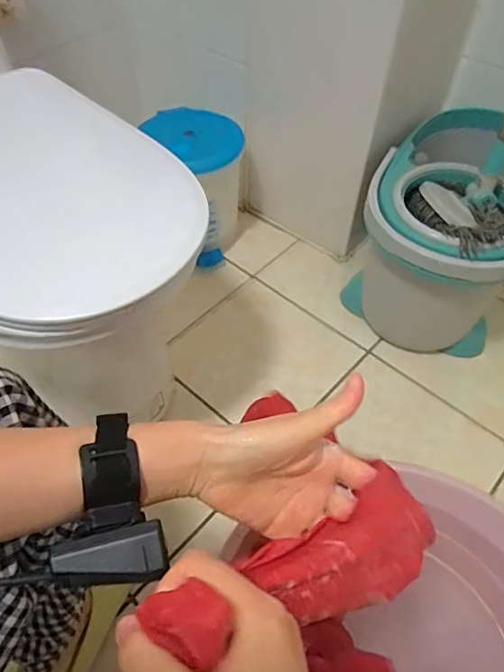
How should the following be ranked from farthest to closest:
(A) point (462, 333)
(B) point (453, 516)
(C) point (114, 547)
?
(A) point (462, 333)
(B) point (453, 516)
(C) point (114, 547)

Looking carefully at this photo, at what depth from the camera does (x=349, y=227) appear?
47.03 inches

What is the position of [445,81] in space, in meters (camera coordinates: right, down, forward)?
(0.396, -0.525, 1.078)

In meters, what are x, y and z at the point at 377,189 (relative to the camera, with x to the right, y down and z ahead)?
(0.224, -0.265, 0.937)

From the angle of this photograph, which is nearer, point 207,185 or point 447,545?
point 447,545

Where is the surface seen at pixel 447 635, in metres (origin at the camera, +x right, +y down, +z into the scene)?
(0.260, 0.401, 0.701)

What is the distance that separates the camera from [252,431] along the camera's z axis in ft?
1.079

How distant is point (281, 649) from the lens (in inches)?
8.43

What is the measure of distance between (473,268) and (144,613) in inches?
29.14

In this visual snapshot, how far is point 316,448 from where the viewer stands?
0.340 metres

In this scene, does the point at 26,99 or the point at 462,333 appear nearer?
the point at 26,99

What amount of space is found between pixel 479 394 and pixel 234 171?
65.3 cm

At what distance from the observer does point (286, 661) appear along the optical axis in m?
0.211

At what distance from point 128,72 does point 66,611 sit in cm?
144.3

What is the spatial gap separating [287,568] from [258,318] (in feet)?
2.653

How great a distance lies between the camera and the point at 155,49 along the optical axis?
1391mm

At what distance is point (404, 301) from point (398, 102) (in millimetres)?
413

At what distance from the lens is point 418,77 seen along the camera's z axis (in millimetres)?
1062

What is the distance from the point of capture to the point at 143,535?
12.23 inches

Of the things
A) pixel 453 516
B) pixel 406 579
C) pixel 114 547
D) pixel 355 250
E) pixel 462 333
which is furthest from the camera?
pixel 355 250

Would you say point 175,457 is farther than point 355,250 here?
No

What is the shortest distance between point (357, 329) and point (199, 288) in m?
0.348

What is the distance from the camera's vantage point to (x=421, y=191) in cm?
89.6
